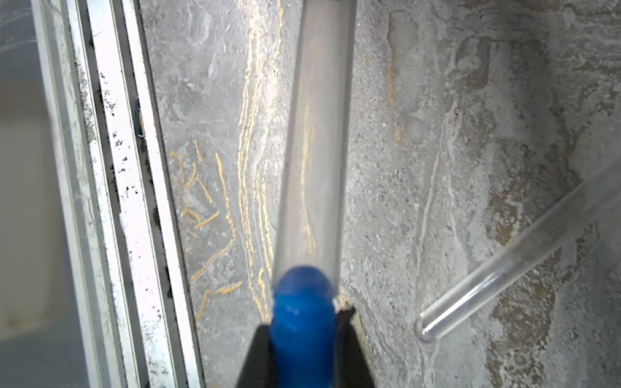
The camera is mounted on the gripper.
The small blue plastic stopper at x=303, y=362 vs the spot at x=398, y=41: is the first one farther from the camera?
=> no
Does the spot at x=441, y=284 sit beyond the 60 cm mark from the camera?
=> no
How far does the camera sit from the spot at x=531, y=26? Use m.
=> 0.19 m
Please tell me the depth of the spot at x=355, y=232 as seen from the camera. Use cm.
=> 24 cm
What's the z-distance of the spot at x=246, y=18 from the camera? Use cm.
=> 24 cm
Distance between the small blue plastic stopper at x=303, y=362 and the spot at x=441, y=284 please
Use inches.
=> 6 in
